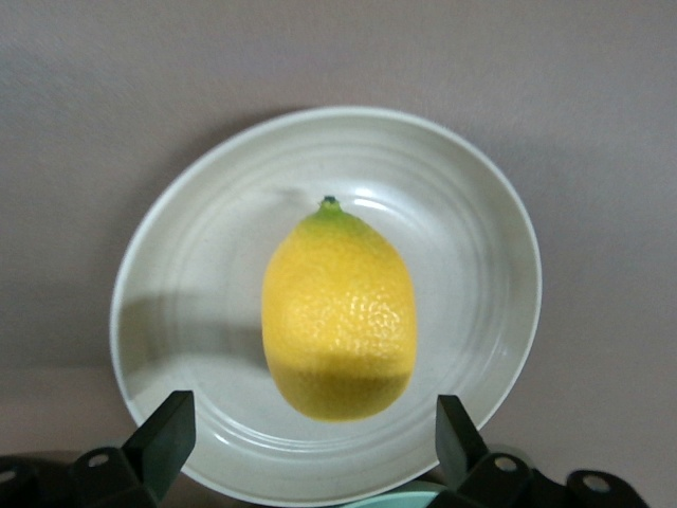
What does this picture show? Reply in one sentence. A yellow lemon lies on a round, pale plate, with two dark gripper fingers reaching in from the bottom of the picture.
At what distance from the camera does the yellow lemon seen at <340, 312> appear? Reply in plain English. Looks like 14.0 cm.
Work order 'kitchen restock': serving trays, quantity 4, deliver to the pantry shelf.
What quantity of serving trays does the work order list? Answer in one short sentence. The work order lists 4 serving trays.
Checking: how far is pixel <105, 472> from my camera right now? Reply in plain English. Maybe 10.0 cm.
Tell me the distance from the viewpoint to the beige plate seen at <454, 212>. Reply in plain English. 19.3 cm from the camera.
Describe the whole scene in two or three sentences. A yellow lemon with a green tip sits near the middle of a round off-white plate on a plain greyish surface. Two black gripper fingers come in from the lower left and lower right corners. Part of a pale green object shows at the bottom edge, and shadows fall across the plate and the fruit.
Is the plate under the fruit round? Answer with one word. Yes
